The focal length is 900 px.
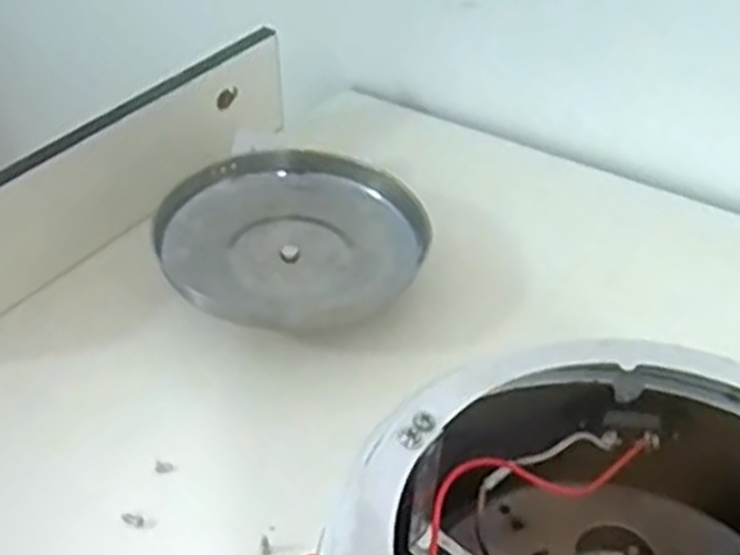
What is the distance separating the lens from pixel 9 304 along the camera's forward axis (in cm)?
61.9

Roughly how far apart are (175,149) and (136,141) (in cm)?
4.3

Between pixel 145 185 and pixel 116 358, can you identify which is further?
pixel 145 185

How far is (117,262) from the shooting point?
665mm

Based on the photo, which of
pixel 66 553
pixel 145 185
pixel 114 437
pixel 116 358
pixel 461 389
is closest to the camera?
pixel 461 389

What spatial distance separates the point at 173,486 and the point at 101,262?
0.221 metres

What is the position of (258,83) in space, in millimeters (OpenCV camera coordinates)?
(-95, -163, 763)

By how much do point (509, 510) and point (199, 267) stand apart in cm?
32.2

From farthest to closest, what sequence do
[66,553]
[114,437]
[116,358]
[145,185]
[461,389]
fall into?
[145,185], [116,358], [114,437], [66,553], [461,389]

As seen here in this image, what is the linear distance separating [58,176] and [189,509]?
0.836 ft

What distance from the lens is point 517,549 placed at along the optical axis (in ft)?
1.143

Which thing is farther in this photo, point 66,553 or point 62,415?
point 62,415

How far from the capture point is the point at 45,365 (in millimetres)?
584

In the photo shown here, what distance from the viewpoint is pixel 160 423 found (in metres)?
0.552

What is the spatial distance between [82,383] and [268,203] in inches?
7.41

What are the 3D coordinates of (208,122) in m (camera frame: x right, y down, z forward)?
(-0.131, -0.125, 0.724)

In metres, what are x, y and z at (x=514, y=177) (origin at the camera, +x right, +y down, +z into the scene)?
(0.114, -0.079, 0.726)

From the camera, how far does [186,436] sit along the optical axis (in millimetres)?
546

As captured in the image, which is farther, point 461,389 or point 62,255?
point 62,255

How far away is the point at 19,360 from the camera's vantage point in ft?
1.918

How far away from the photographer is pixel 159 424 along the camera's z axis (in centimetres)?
55.1

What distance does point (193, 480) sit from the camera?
1.702 feet

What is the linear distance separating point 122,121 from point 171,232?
0.297ft
